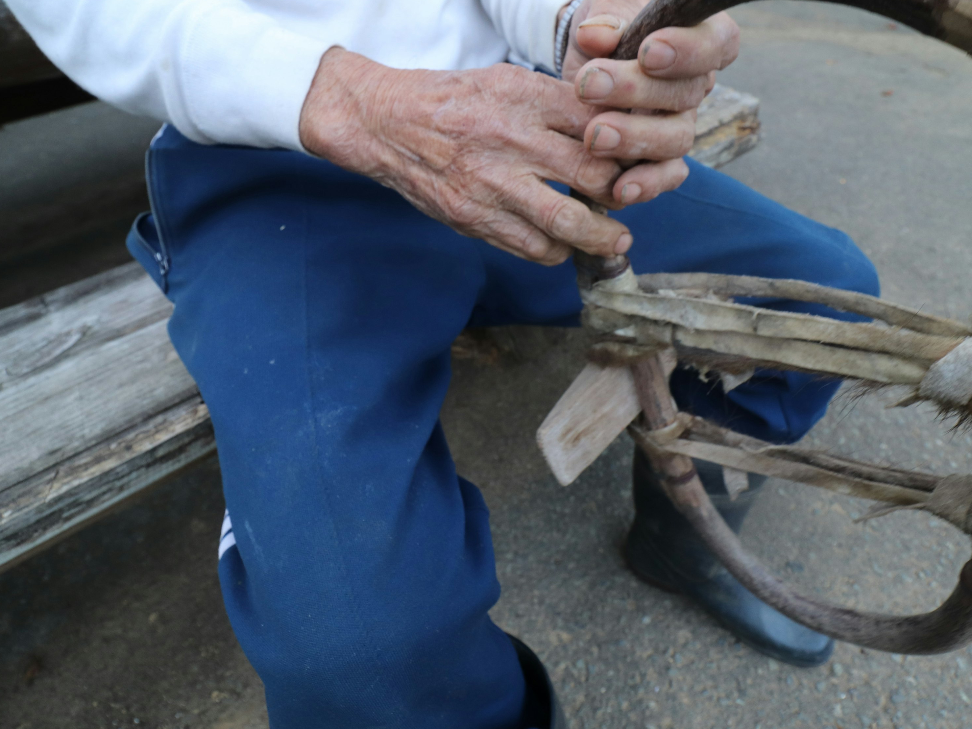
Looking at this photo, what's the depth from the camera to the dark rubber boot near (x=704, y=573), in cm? about 71.1 centimetres
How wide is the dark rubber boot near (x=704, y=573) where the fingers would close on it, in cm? about 11.6 centimetres
